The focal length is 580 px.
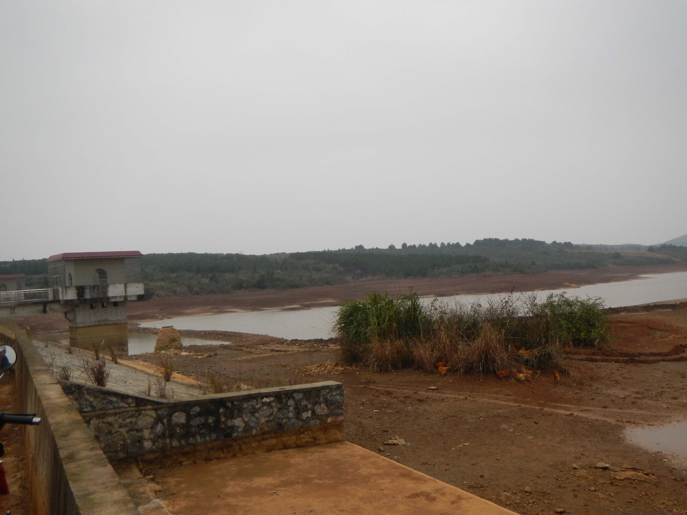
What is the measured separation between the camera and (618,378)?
458 inches

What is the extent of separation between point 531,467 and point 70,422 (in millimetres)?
5061

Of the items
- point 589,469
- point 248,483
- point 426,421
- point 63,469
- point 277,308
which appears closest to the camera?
point 63,469

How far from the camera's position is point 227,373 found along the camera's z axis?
1385 cm

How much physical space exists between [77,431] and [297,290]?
179 feet

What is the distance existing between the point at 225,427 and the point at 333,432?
138 cm

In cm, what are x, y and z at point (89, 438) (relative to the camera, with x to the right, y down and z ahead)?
(-160, 114, 368)

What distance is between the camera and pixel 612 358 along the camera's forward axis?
13.7 m

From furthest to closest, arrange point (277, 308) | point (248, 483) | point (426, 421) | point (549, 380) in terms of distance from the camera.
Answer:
point (277, 308)
point (549, 380)
point (426, 421)
point (248, 483)

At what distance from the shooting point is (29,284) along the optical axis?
2366 inches

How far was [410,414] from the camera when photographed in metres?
9.29

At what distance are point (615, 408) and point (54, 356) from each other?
9.89 meters

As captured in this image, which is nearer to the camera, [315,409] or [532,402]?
[315,409]

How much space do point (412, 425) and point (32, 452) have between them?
5.30 meters

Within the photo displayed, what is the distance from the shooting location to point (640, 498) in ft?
18.7

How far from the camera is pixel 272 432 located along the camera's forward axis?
6458 mm

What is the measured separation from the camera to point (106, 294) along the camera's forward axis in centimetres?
3246

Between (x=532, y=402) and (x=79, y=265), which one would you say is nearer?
(x=532, y=402)

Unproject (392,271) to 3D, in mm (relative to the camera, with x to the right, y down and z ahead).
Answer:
(6402, 1848, 74945)

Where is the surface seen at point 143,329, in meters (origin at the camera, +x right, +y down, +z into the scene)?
(-12.93, 4.69, 37.83)

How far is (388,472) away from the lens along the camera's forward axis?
227 inches

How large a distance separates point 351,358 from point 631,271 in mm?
75289

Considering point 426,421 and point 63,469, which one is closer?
point 63,469
